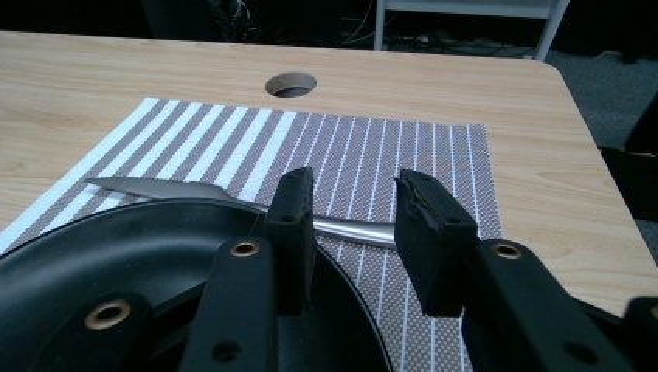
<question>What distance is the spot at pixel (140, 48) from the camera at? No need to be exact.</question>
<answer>16 in.</answer>
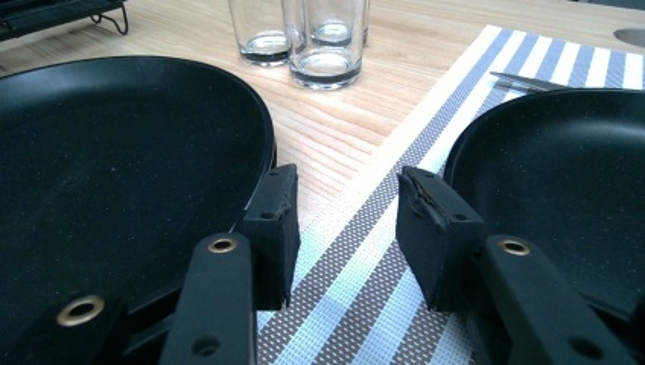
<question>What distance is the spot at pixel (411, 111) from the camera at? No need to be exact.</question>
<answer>9 in.</answer>
